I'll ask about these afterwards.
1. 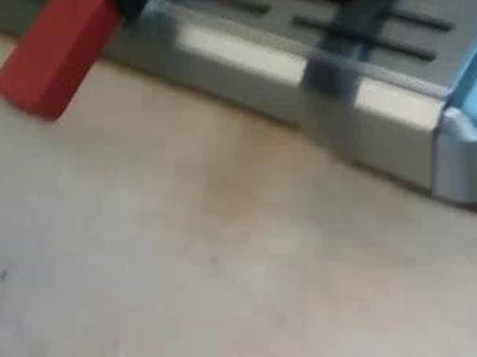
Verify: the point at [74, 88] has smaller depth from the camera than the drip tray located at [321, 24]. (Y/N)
Y

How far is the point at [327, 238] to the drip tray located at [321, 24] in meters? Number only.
0.093

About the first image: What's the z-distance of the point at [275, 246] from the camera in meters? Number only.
0.425

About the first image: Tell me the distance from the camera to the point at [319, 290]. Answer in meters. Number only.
0.409

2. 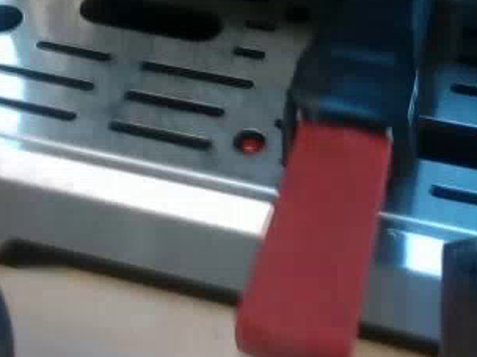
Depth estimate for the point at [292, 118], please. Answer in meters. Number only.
0.198

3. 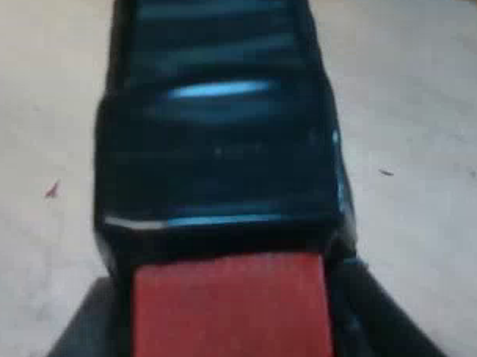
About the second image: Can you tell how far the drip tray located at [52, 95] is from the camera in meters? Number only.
0.340

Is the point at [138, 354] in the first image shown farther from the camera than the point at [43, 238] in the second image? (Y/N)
Y

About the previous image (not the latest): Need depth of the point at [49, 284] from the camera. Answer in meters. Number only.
0.357

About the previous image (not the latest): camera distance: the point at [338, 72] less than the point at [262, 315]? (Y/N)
N

